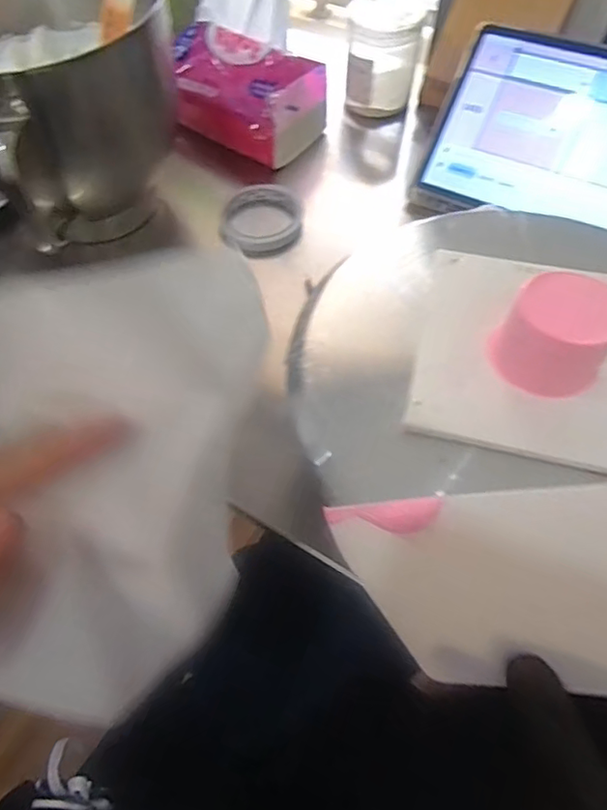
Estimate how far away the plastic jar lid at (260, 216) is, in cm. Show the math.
Edges: (220, 221), (303, 221)
Actual span ≈ 9.3 cm
Apparent span = 303 - 220 = 83 px
Focal length ≈ 550 px
Depth = focal length * actual span / apparent span = 550 * 9.3 / 83 = 61.6 cm
